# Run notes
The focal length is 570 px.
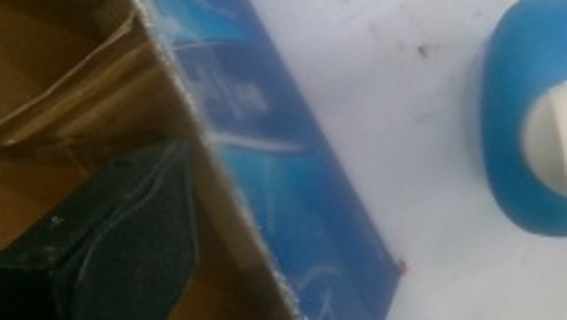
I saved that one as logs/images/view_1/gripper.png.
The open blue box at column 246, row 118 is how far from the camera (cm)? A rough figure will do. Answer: 24
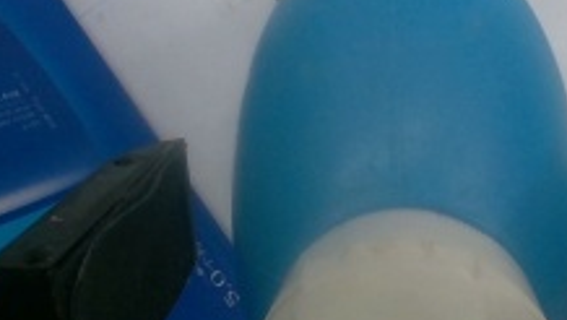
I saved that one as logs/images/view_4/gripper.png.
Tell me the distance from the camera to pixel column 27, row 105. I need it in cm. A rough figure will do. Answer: 20
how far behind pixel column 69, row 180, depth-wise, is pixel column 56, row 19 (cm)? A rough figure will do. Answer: 4
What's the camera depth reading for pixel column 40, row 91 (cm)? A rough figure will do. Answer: 21
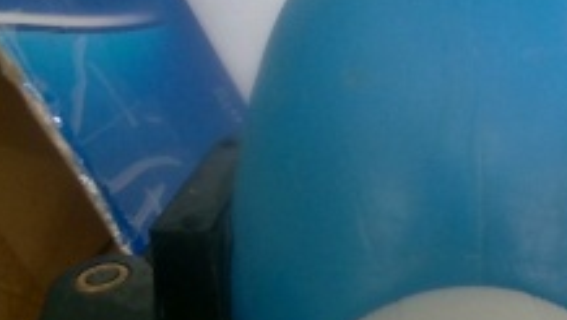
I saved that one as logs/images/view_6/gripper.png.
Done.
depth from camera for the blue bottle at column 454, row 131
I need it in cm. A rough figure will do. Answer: 7
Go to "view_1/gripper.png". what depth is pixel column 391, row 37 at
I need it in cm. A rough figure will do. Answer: 34
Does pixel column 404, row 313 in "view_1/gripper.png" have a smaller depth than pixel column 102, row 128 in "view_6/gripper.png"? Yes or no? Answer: No.
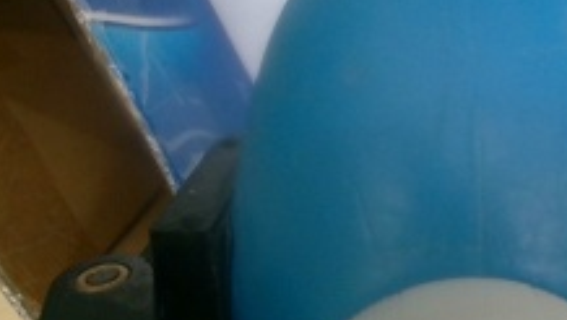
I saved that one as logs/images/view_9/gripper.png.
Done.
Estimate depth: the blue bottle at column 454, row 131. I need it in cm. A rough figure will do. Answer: 7
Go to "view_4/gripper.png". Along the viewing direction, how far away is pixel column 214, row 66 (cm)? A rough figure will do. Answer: 25
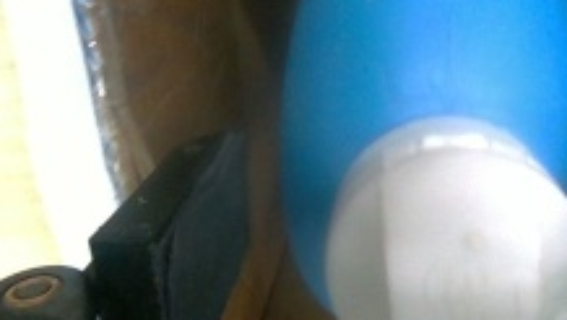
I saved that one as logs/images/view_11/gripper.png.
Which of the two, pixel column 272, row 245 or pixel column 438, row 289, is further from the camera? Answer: pixel column 272, row 245
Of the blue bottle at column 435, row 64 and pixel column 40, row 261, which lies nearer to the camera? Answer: blue bottle at column 435, row 64
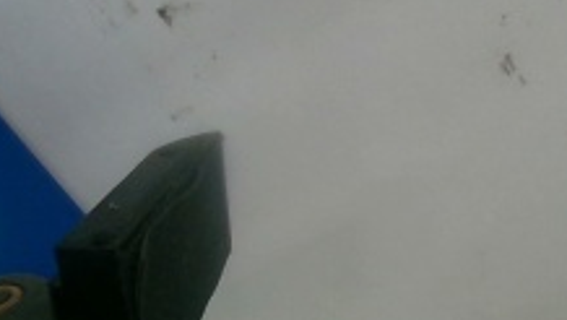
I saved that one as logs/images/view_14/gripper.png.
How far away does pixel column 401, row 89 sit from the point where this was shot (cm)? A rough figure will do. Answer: 24
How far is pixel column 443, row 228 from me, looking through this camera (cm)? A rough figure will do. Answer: 26
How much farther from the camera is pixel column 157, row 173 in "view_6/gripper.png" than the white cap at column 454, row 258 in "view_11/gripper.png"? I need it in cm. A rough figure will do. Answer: 16
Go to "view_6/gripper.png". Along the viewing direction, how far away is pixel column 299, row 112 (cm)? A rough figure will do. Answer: 7
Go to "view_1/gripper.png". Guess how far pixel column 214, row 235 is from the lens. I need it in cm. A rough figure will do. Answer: 37
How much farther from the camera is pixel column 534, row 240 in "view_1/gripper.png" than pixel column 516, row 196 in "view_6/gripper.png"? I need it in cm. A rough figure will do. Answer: 26
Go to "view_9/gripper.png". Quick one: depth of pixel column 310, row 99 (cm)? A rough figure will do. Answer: 7
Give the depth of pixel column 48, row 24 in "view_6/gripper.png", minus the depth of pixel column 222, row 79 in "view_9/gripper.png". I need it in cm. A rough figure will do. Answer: -14
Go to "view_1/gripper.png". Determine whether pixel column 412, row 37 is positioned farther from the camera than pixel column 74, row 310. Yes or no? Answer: Yes.
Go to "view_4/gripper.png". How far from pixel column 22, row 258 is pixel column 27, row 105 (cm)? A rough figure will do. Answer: 15
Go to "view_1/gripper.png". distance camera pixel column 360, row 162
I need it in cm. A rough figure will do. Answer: 35
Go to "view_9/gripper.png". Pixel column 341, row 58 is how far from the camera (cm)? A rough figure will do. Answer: 7
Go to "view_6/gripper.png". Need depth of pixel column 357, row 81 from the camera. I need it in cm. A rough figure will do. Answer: 7
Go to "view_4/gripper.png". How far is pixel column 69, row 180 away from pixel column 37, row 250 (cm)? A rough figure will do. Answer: 13
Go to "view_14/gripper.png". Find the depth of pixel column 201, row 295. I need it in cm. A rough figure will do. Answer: 9
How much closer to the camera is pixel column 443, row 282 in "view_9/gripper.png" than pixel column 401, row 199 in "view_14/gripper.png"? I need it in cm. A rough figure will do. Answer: 19
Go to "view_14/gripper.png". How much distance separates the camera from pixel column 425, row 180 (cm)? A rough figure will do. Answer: 25
